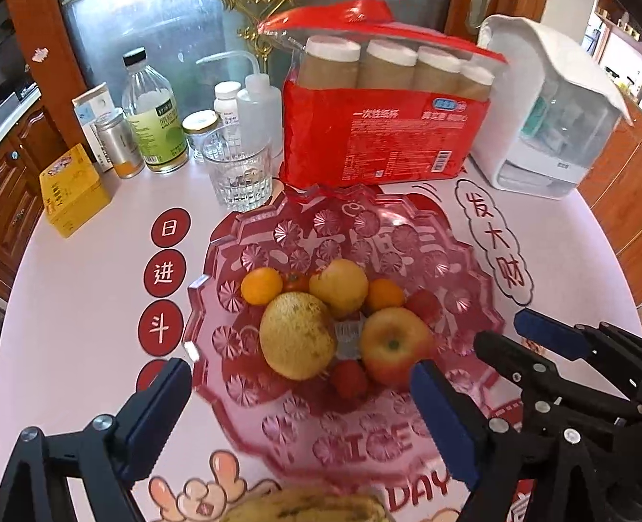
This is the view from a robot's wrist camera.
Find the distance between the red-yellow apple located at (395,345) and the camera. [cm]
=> 22 cm
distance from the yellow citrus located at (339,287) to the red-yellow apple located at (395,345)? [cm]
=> 7 cm
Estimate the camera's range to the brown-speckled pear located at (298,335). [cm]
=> 21 cm
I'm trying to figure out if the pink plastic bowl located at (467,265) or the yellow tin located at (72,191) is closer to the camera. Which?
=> the pink plastic bowl
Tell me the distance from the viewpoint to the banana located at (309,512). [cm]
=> 16 cm
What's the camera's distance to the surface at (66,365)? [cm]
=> 22 cm
